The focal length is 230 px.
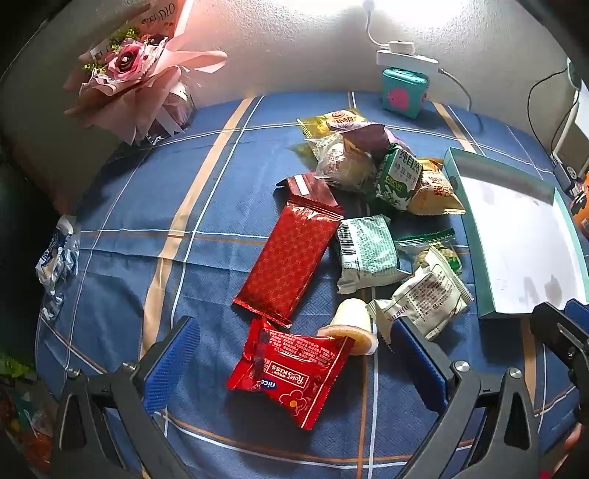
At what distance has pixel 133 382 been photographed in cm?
5.4

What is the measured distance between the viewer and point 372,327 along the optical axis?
0.538 ft

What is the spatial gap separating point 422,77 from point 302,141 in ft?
0.849

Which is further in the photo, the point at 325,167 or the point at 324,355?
the point at 325,167

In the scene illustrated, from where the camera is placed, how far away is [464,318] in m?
0.165

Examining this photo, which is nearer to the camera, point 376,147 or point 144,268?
point 376,147

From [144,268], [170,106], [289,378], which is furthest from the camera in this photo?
[170,106]

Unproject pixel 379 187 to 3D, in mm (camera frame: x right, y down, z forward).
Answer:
(84, -63, 202)

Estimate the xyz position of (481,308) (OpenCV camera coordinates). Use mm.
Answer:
(183, 54, 158)

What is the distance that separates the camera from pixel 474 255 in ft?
0.601

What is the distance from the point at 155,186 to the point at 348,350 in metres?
0.363

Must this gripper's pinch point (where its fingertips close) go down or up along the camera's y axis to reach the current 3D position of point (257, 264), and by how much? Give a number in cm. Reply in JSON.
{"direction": "up", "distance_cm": 2.4}

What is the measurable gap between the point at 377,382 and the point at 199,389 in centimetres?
15.9

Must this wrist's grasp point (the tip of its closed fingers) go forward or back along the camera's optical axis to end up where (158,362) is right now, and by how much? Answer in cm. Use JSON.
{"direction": "back", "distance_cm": 6.3}

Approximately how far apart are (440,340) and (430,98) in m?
0.499

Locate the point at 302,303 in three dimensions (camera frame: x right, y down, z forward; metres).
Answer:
(0.008, 0.045, 0.198)

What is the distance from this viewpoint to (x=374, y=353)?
0.552 ft

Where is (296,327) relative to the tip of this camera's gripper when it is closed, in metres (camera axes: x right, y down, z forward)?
(0.003, 0.029, 0.058)

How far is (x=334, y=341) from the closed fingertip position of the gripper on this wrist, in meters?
0.044

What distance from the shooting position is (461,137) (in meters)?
0.287

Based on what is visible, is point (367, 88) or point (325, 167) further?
point (367, 88)

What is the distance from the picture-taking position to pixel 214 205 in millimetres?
269

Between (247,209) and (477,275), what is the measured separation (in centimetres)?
26.6

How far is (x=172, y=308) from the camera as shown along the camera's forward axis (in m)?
0.210

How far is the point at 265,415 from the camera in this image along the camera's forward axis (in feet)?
0.506

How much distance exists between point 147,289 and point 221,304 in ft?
0.341

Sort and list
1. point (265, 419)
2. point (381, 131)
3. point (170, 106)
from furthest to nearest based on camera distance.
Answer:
point (170, 106) > point (381, 131) > point (265, 419)
